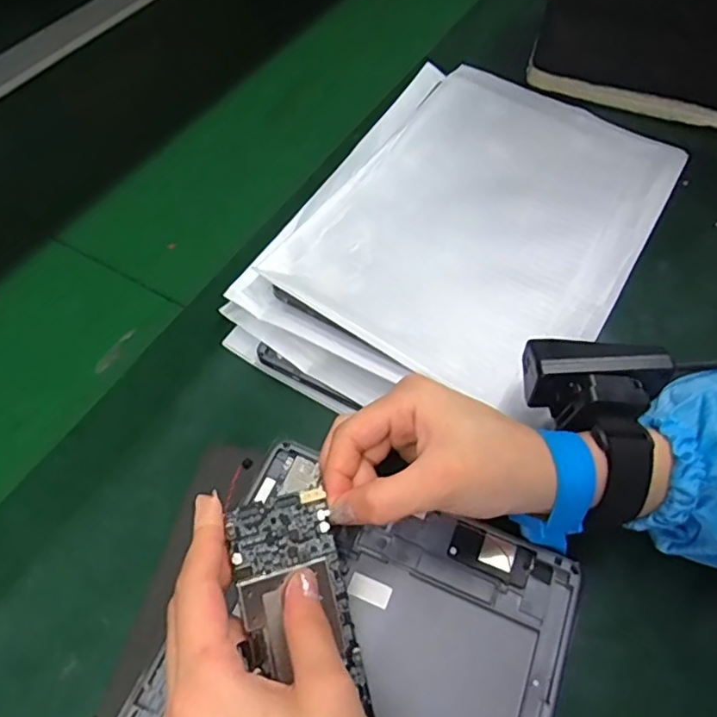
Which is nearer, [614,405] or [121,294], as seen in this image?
[614,405]

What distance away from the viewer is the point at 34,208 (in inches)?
36.44

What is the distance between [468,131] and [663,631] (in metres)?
0.361

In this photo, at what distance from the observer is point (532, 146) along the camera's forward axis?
0.446m

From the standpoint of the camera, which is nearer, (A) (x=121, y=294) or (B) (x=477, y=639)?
(B) (x=477, y=639)

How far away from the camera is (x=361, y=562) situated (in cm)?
29.0

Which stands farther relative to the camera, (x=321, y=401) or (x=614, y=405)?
(x=321, y=401)

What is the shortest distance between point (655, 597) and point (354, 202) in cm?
30.4

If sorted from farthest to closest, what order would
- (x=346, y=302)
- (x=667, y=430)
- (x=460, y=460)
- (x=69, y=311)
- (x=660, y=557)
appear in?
1. (x=69, y=311)
2. (x=346, y=302)
3. (x=660, y=557)
4. (x=667, y=430)
5. (x=460, y=460)

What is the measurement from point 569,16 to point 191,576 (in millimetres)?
500

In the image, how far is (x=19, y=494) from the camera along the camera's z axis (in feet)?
1.052

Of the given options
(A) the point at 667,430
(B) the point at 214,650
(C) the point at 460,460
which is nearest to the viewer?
(B) the point at 214,650

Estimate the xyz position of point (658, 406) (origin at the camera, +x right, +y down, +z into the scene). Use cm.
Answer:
(15.8, 2.5, 30.0)

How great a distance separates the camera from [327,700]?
19.3 centimetres

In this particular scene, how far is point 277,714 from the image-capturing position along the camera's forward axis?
18.4 centimetres

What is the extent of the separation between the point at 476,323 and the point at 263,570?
0.657ft

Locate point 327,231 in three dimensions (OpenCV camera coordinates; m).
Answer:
(-0.021, -0.088, 0.398)

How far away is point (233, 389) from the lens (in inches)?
14.46

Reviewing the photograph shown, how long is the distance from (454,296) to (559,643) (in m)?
0.207

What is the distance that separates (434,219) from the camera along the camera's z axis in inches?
16.18

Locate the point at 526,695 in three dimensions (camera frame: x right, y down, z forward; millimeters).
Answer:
(75, 150, 259)

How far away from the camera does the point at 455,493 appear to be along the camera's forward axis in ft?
0.817

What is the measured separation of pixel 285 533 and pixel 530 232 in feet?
0.897
